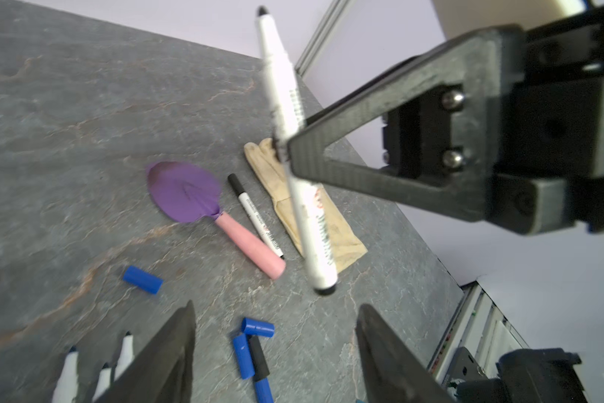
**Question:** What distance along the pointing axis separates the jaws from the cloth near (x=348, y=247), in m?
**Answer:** 0.260 m

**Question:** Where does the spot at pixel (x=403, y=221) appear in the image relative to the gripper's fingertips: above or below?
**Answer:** above

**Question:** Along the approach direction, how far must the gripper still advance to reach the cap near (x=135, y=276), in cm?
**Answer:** 11.4 cm

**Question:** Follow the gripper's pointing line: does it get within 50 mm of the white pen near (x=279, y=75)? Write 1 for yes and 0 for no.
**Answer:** 0

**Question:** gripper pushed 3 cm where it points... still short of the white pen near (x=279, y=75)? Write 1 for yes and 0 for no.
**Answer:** 1

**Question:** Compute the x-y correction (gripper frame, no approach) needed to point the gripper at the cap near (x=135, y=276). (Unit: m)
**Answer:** 0.125 m left / 0.095 m down

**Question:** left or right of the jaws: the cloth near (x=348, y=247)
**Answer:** right

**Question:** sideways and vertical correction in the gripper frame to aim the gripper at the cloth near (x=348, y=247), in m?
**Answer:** 0.133 m right / 0.190 m down

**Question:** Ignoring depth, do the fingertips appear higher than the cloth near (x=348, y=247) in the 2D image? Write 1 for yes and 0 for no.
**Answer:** 0

